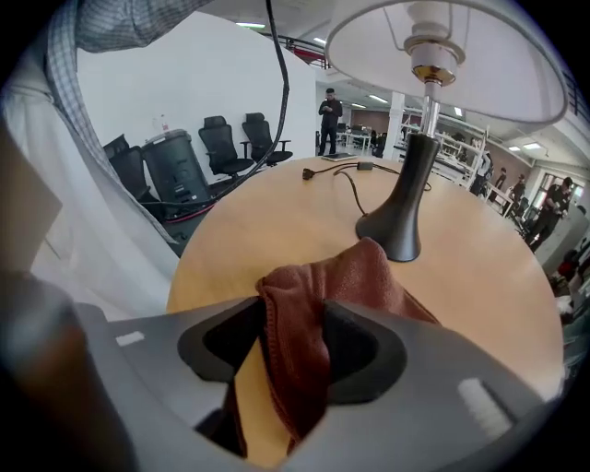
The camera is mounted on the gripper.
what is distance of the switch at x=365, y=167 to the camera
Reply in plain English.
Roughly 0.399 m.

What's the camera depth reading for the cloth at x=317, y=305? Reply in plain English.
Approximately 0.097 m.

Estimate the camera's range to point x=399, y=120. Reply in plain English.
The camera is 2.039 m from point x=399, y=120.

For this image, determine the depth of point x=260, y=244. Reply in plain English.
It's about 0.174 m away.

does point x=341, y=266 sit closer to the lens than point x=321, y=159 does
Yes.

whether point x=396, y=121 is farther from the viewer than point x=336, y=226
Yes.

Could you estimate how far point x=197, y=209 is from the camera? Reply in plain English.
The depth is 1.512 m.

